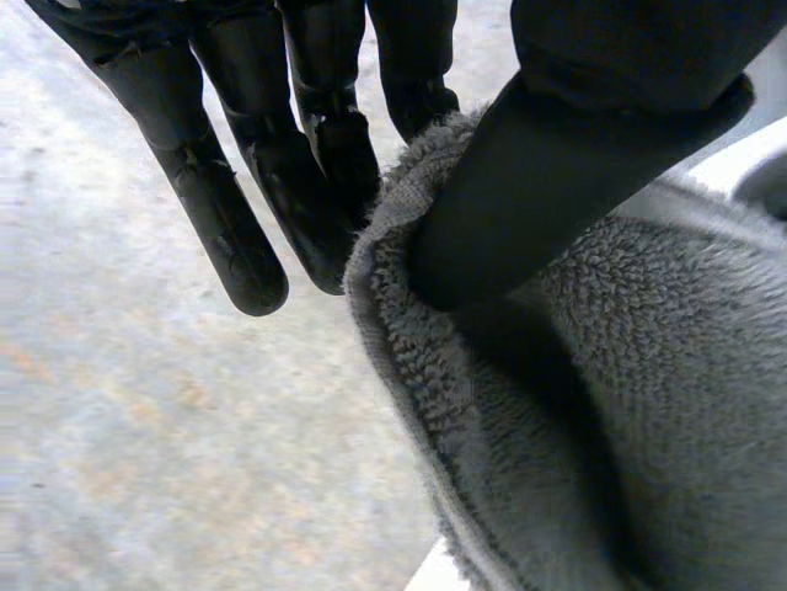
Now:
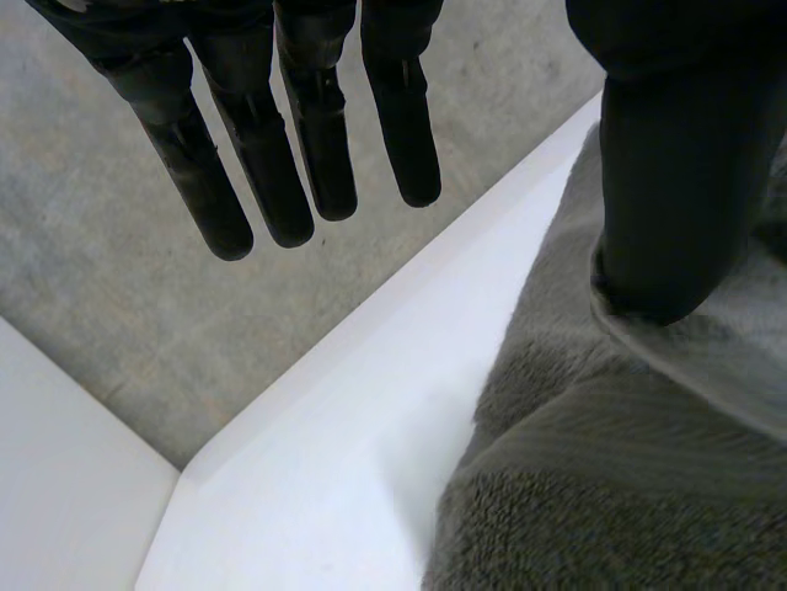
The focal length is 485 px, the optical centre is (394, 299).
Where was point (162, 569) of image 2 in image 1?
out of view
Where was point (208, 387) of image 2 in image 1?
out of view
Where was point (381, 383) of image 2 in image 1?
out of view
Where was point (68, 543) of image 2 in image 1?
out of view
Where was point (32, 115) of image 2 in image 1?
[104, 452]
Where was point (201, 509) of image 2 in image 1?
out of view
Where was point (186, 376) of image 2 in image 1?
out of view
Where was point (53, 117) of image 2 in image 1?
[123, 450]
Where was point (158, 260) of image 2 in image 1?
[223, 567]
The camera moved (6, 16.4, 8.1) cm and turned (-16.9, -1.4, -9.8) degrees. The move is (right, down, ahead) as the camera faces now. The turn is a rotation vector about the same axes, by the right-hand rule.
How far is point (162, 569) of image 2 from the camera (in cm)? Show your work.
In image 1: out of view, so can't triangulate
Estimated depth: about 43.2 cm
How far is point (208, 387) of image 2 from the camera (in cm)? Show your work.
In image 1: out of view, so can't triangulate
Estimated depth: about 66.5 cm
